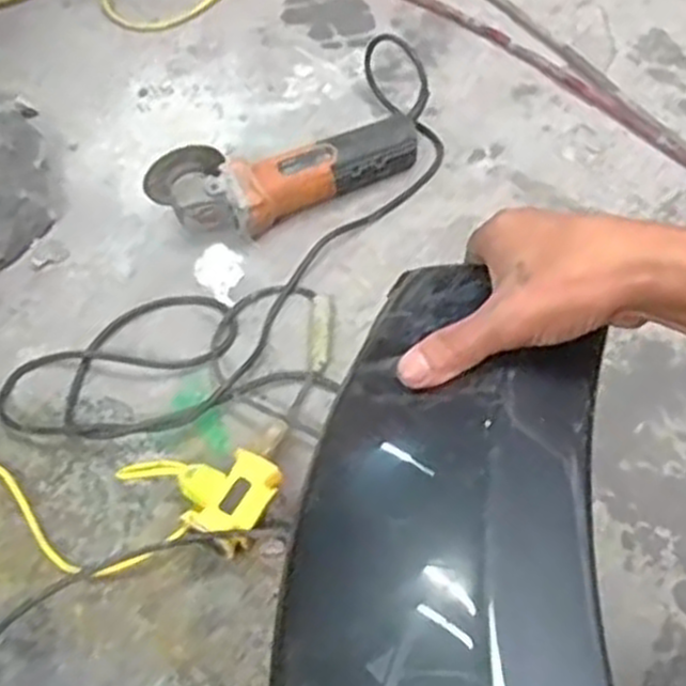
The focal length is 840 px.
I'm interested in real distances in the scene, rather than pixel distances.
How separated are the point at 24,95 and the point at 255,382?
20.02 inches

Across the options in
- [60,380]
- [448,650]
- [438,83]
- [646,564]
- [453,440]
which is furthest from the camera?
[438,83]

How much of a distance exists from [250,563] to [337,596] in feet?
1.295

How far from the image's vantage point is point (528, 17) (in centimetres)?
111.6

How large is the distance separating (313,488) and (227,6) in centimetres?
91.5

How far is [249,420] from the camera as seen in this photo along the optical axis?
83.4cm

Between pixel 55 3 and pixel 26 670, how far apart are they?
83.6 cm

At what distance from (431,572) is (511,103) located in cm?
81.5

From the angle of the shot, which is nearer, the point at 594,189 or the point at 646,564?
the point at 646,564

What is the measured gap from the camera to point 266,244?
37.36 inches

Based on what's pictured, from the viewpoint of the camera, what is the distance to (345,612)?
0.354 m

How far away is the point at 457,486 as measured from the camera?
0.367 meters

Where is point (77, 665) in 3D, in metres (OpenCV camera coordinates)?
(-0.220, 0.270, 0.721)

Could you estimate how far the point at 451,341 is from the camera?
409 mm

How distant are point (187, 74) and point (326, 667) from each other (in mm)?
908

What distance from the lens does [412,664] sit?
0.325 meters

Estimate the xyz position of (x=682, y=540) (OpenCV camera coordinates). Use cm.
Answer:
(30.1, 17.5, 72.1)

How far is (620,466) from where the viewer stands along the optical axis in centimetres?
75.9

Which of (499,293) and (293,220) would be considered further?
(293,220)

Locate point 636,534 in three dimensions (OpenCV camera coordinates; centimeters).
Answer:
(26.1, 17.1, 72.6)

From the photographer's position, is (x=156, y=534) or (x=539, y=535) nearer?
(x=539, y=535)

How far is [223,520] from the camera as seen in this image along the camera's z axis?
2.380 feet

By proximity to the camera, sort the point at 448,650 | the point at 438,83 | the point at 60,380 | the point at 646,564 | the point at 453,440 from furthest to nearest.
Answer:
the point at 438,83
the point at 60,380
the point at 646,564
the point at 453,440
the point at 448,650
